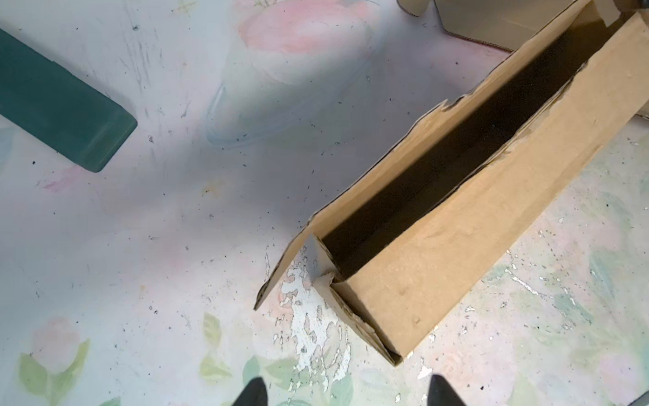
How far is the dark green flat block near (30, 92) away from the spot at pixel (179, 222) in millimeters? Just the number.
187

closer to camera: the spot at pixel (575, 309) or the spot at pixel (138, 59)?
spot at pixel (575, 309)

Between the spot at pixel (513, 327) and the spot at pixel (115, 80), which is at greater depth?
spot at pixel (115, 80)

